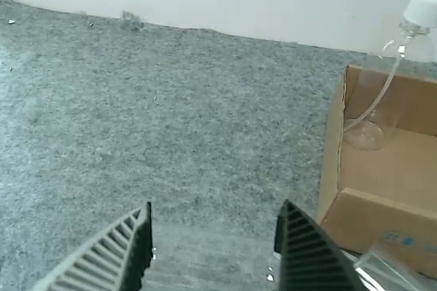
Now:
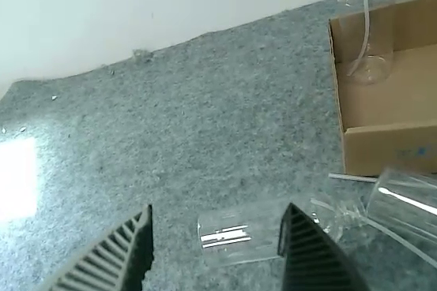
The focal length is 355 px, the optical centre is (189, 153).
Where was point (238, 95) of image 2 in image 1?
[221, 105]
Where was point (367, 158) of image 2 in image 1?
[348, 227]
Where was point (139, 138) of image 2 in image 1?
[94, 105]
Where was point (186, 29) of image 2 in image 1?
[189, 16]
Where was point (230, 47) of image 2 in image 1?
[228, 54]
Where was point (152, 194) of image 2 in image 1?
[86, 174]
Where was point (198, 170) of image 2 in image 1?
[151, 168]
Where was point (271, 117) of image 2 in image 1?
[250, 141]
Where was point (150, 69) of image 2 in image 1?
[135, 38]
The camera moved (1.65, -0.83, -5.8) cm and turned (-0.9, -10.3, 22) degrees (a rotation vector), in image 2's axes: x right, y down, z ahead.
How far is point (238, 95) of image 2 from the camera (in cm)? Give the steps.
Same point in image 1: (221, 105)
Lens distortion: small
With the camera's turn undone = (221, 105) rotated by (0.9, 10.3, -22) degrees = (263, 77)
Disparity in x = 263 - 238 = 25 px
Pixels from centre = 263 - 189 = 74 px
Depth = (focal length * move right - pixels from centre * move ahead) / disparity = (355 * 1.65 - 74 * (-5.8)) / 25 = (585.75 - (-429.2)) / 25 = 1014.95 / 25 = 40.6 cm
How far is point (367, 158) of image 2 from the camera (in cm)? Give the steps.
Same point in image 1: (348, 227)
Lens distortion: small
With the camera's turn undone = (348, 227) rotated by (0.9, 10.3, -22) degrees = (448, 144)
Disparity in x = 448 - 367 = 81 px
Pixels from centre = 448 - 189 = 259 px
Depth = (focal length * move right - pixels from centre * move ahead) / disparity = (355 * 1.65 - 259 * (-5.8)) / 81 = (585.75 - (-1502.2)) / 81 = 2087.95 / 81 = 25.8 cm
